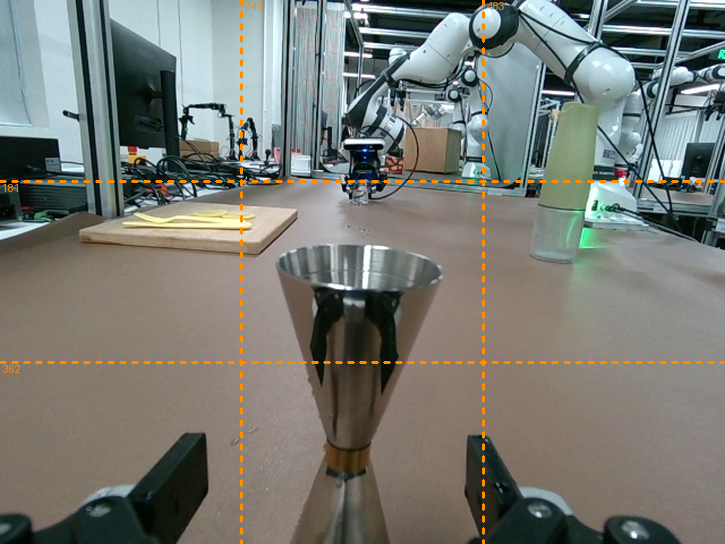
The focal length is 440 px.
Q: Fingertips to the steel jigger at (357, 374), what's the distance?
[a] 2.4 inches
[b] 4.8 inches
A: a
